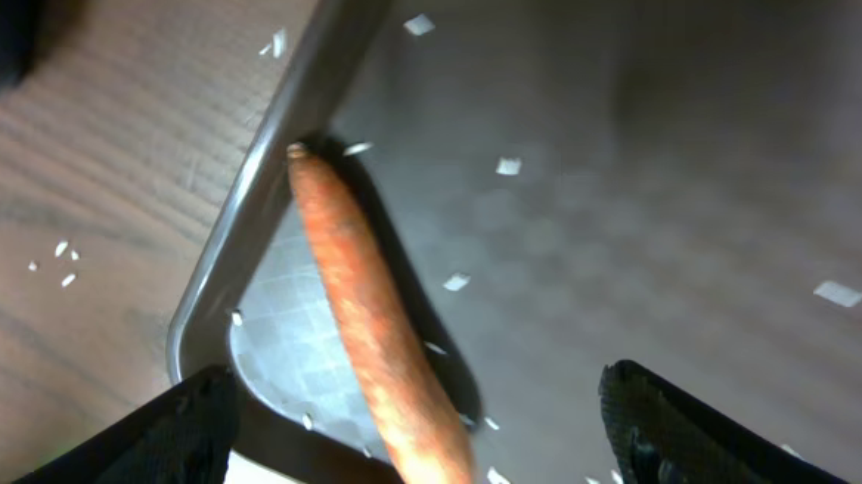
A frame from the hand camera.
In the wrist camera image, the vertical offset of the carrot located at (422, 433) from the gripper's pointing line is 5.3 cm down.
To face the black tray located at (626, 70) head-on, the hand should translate 5.9 cm right and 5.1 cm up.
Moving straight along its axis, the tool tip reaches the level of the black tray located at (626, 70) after 6.6 cm.
